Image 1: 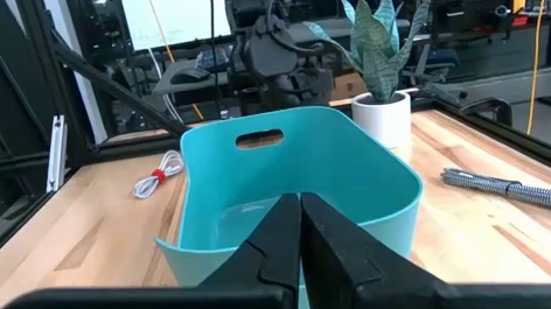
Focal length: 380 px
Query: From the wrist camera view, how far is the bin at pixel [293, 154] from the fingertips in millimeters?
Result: 361
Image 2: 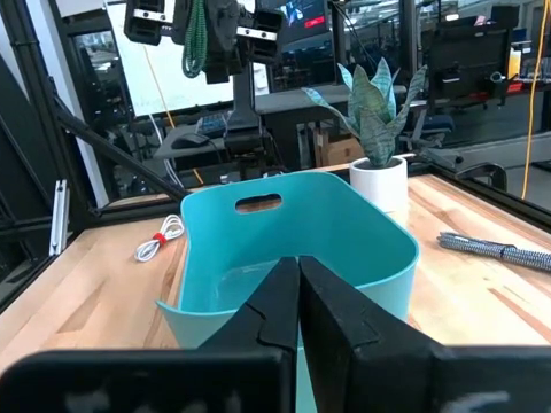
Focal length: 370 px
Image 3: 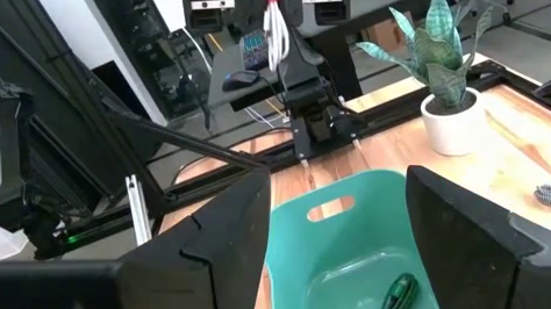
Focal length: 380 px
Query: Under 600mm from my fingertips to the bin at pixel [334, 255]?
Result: Yes.
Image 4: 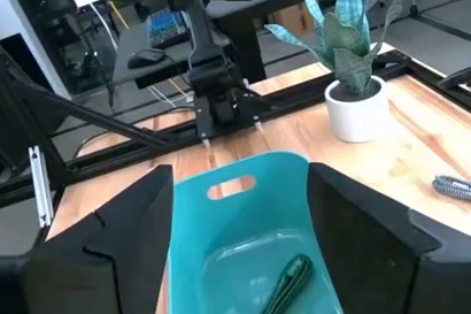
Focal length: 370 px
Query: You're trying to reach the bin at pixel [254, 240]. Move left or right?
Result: right
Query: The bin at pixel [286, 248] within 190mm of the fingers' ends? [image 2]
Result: No.
